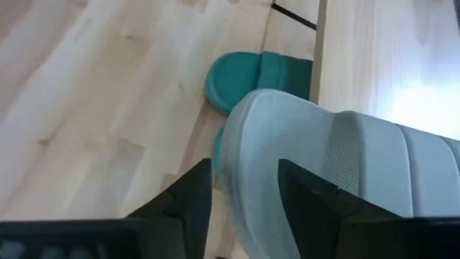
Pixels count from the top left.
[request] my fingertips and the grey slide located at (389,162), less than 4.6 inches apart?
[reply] yes
